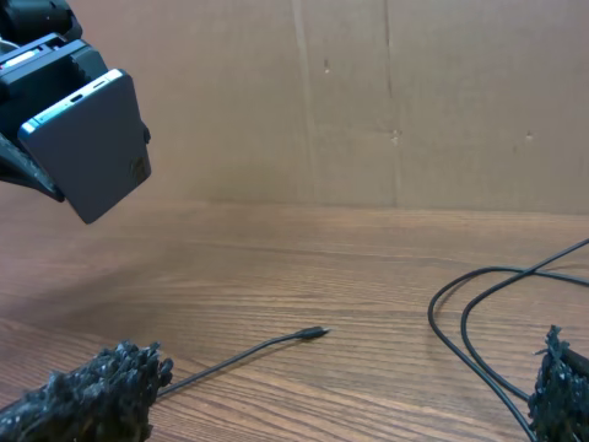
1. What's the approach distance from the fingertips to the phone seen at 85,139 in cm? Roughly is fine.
About 19 cm, forward only.
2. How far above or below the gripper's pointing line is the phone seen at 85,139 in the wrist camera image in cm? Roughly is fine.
Estimate: 1 cm up.
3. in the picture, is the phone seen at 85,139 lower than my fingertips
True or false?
False.
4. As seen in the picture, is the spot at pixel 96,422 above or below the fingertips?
In the picture, the spot at pixel 96,422 is below the fingertips.
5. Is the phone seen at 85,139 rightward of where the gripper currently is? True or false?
False
